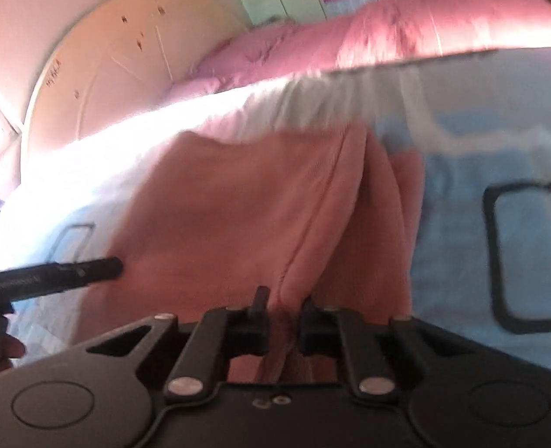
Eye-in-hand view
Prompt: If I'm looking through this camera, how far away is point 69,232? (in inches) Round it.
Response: 17 inches or so.

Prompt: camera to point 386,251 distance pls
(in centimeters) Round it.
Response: Roughly 17 centimeters.

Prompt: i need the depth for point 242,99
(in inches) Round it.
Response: 18 inches.

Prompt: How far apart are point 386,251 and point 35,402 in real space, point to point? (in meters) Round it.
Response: roughly 0.16 meters

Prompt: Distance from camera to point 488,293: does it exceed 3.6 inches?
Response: yes

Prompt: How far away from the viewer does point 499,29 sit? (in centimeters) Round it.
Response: Depth: 74 centimeters.

